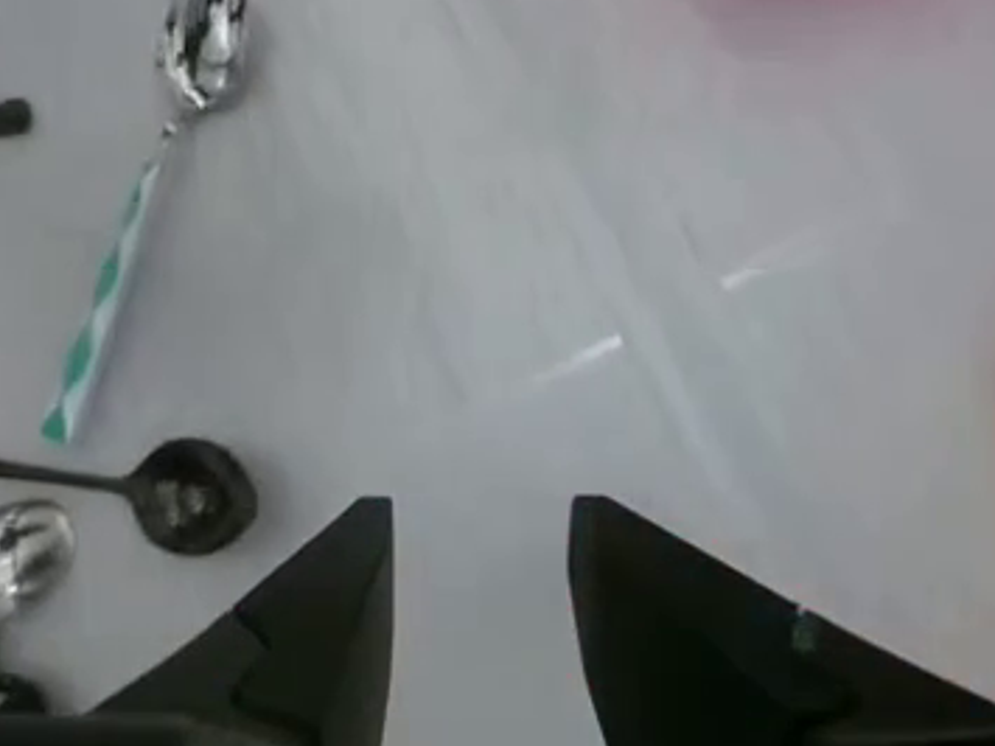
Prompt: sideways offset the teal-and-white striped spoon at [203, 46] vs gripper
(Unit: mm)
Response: left: 89 mm

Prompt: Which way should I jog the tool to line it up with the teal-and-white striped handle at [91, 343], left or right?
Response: left

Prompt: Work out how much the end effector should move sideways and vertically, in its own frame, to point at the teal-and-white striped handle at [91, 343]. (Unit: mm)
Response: left: 132 mm and down: 61 mm

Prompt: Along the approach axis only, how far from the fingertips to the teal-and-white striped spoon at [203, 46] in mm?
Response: approx. 302 mm

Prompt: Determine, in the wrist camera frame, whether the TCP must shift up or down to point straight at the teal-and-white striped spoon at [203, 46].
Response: up

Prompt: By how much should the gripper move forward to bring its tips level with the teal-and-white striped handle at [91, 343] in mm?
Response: approx. 252 mm

